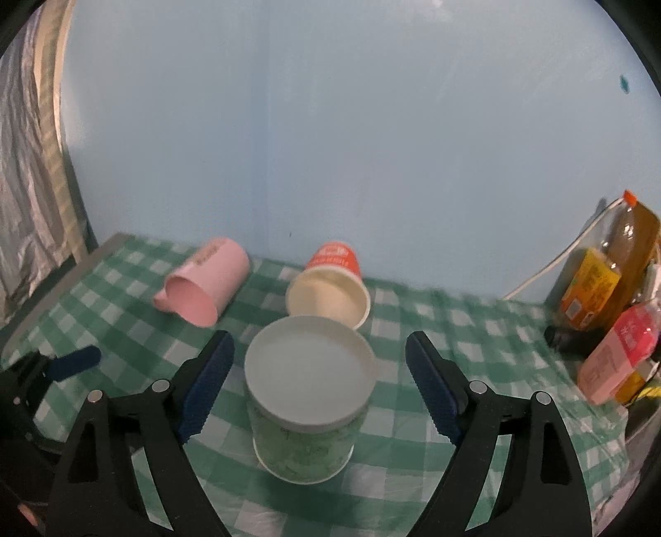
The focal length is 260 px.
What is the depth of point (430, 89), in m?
0.216
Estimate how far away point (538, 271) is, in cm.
30.7
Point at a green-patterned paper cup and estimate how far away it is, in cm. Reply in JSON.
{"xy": [310, 370], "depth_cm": 10.2}
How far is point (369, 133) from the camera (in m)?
0.263
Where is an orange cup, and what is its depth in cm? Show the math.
Location: (341, 293)
Opposite edges: (299, 274), (367, 289)
Apparent size = sqrt((367 - 299)**2 + (289 - 274)**2) = 70 px
Real size ~ 6.8 cm
Distance = focal length * real size / apparent size = 260 * 6.8 / 70 = 25.3 cm
